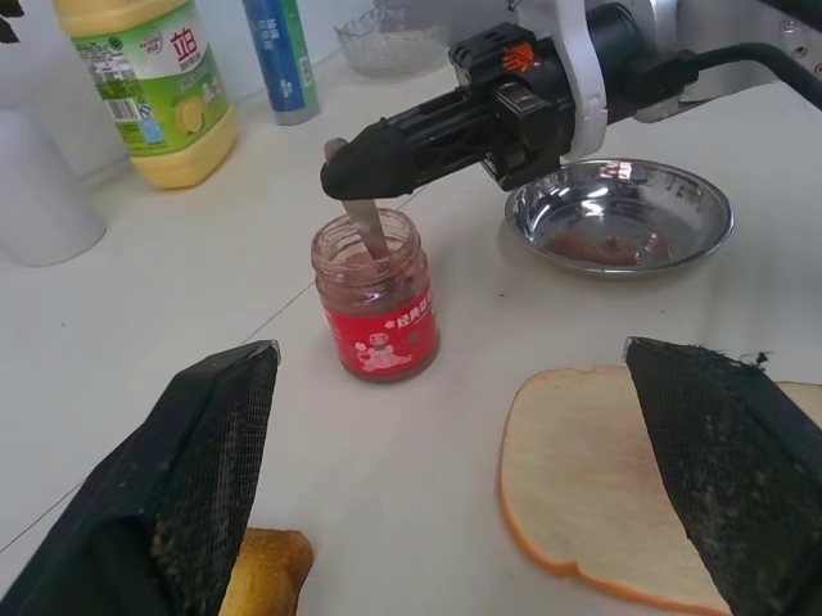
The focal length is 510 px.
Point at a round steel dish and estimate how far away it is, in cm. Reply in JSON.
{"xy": [623, 217], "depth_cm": 35.3}
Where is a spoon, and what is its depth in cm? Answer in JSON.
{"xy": [365, 231], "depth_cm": 24.2}
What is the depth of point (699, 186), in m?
0.331
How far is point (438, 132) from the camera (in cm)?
20.8
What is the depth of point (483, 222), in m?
0.377
